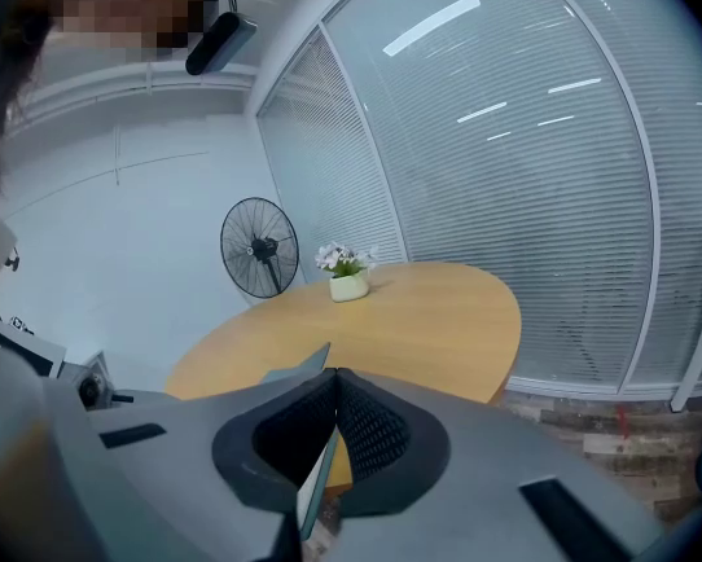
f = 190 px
Q: Tell me if the surface at [194, 306] is beyond 74 centimeters from the camera.
A: yes
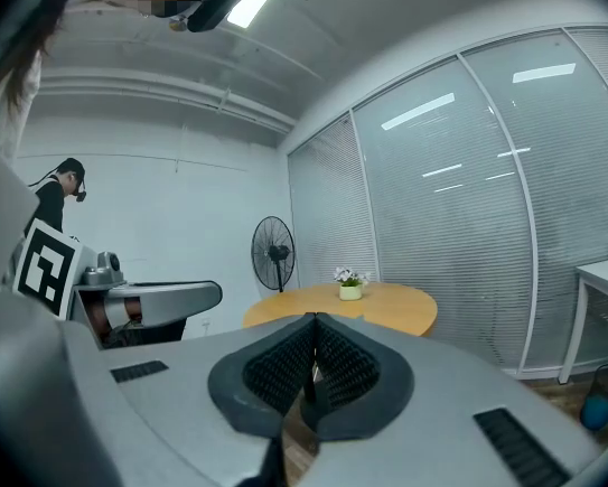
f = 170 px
Q: Tell me if the surface at [308, 97] is beyond 72 centimeters from the camera.
A: yes
